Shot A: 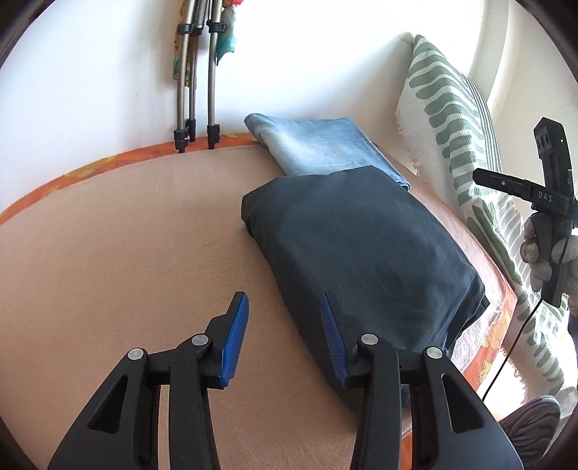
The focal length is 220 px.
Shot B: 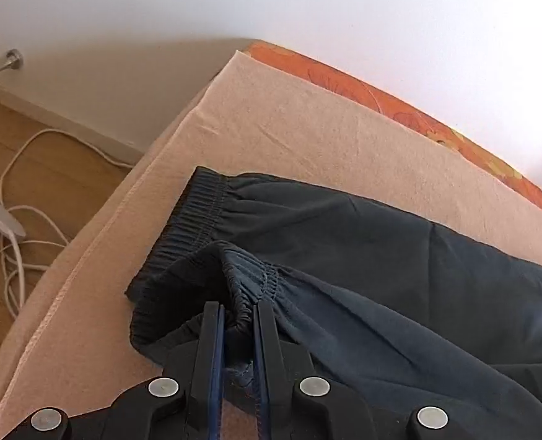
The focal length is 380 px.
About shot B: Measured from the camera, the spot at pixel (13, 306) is 0.460 meters away.
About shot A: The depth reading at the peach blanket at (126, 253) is 0.211 meters.
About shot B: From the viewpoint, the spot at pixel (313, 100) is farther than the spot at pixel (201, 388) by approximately 0.330 meters.
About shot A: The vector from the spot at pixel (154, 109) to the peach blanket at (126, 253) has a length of 0.320 meters.
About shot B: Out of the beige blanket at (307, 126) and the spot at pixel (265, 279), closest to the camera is the spot at pixel (265, 279).
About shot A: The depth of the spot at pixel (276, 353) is 0.174 meters.
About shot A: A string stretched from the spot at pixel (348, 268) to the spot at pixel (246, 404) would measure 0.150 meters.
